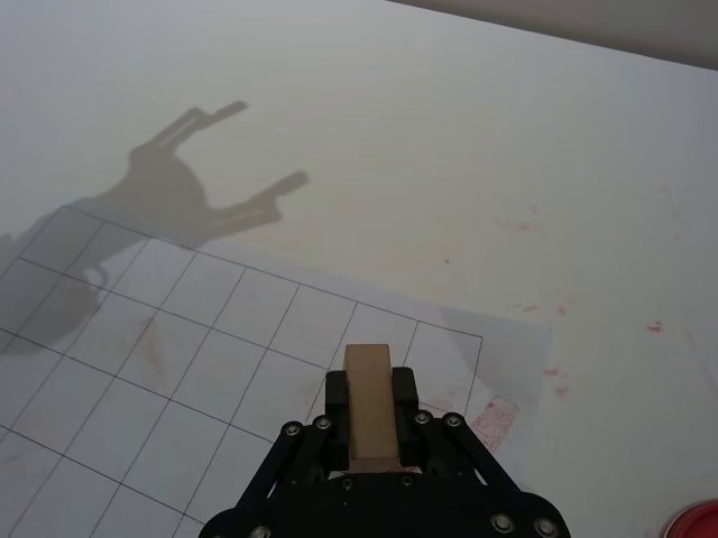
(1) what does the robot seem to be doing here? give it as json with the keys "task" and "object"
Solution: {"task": "holding a block over the table, maybe to move or place it", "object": "wooden block"}
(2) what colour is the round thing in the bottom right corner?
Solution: red
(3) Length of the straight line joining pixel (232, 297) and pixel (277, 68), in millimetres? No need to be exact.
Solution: 182 mm
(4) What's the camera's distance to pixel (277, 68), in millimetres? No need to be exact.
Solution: 319 mm
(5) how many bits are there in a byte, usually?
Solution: eight bits
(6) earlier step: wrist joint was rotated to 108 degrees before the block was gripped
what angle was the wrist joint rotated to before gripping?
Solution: 108 degrees
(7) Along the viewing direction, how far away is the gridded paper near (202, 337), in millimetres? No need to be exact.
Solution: 224 mm
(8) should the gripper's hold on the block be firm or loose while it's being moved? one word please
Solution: firm
